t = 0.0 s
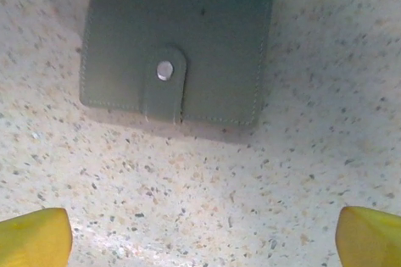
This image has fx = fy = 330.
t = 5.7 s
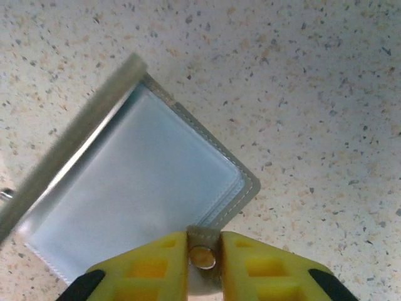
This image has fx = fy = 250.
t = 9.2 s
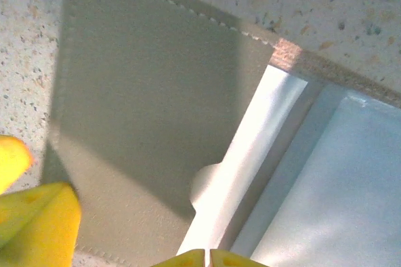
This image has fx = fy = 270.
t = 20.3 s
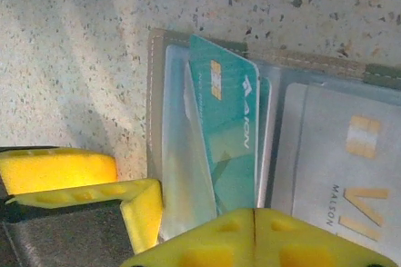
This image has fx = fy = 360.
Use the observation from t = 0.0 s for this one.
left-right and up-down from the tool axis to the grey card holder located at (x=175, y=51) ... left 1 cm, up 2 cm
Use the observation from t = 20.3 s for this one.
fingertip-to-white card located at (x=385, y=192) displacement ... right 4 cm, up 0 cm, forward 1 cm
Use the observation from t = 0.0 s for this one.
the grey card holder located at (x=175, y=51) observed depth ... 18 cm
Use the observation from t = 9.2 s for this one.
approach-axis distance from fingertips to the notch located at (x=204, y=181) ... 3 cm
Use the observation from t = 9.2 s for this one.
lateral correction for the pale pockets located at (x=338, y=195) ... right 4 cm
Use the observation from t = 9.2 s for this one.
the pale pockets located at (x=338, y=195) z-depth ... 9 cm
